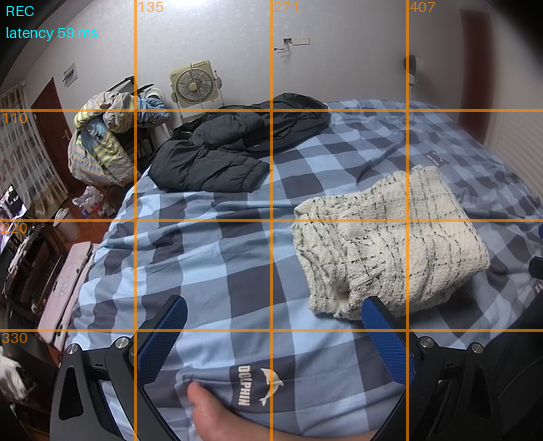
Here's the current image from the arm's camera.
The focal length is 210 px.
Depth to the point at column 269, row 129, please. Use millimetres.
592 mm
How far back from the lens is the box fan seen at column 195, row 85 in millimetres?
1373 mm
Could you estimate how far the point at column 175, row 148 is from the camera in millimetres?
501 mm
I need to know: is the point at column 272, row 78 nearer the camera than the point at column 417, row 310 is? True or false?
false
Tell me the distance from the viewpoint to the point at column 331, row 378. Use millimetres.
200 mm
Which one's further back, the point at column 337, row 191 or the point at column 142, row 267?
the point at column 337, row 191
